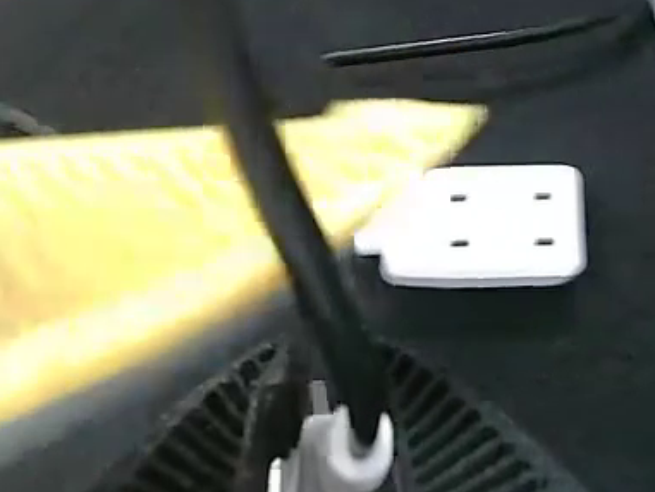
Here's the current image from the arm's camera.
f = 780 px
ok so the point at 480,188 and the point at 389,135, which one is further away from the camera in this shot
the point at 480,188
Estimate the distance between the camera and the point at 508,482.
approx. 3.7 inches
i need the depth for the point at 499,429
approx. 4.1 inches
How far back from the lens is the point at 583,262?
approx. 8.2 inches
